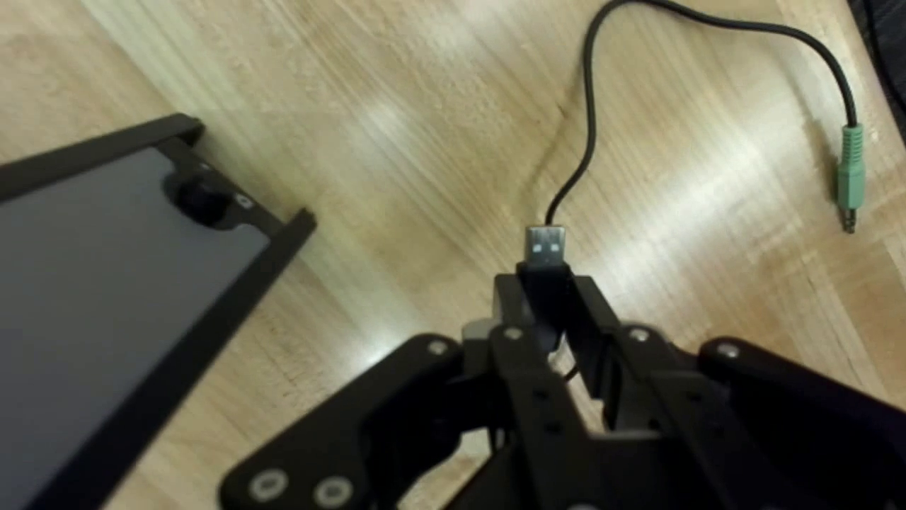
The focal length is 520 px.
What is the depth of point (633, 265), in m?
0.230
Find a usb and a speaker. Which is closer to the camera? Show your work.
Usb: at (545, 244), depth ≈ 16.5 cm
Speaker: at (107, 283), depth ≈ 11.4 cm
Depths: 11.4 < 16.5
Answer: speaker
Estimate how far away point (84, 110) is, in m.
0.201
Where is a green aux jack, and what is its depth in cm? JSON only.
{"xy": [851, 169], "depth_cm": 21.0}
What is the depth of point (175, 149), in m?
0.170
